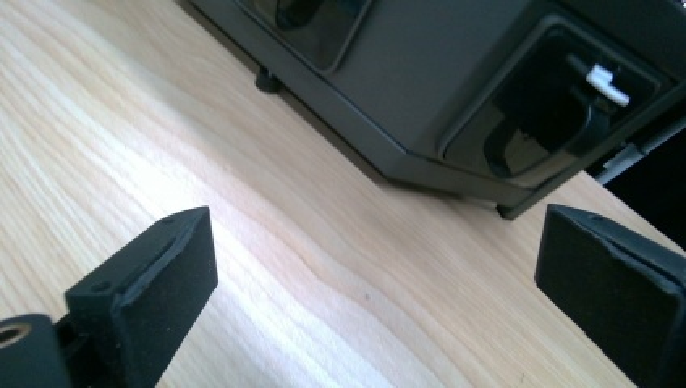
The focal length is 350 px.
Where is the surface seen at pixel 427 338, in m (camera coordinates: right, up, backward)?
(0.042, -0.070, -0.170)

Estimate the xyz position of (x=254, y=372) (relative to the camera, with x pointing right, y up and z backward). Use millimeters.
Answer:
(-32, -66, -130)

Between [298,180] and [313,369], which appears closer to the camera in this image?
[313,369]

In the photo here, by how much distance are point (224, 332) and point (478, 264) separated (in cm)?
16.2

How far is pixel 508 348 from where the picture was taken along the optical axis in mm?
193

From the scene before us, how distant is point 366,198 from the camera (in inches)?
8.52

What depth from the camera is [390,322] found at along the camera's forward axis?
166 mm

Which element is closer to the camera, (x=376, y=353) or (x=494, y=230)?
(x=376, y=353)

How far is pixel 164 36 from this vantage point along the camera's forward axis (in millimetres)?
234

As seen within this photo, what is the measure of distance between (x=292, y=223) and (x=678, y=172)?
203.3 cm

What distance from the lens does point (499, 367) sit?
0.596 ft

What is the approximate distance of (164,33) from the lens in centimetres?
23.6

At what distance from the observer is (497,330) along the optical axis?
7.77 inches

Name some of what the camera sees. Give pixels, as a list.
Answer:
- white knob (607, 80)

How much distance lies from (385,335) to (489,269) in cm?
10.4

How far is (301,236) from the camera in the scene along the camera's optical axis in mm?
177
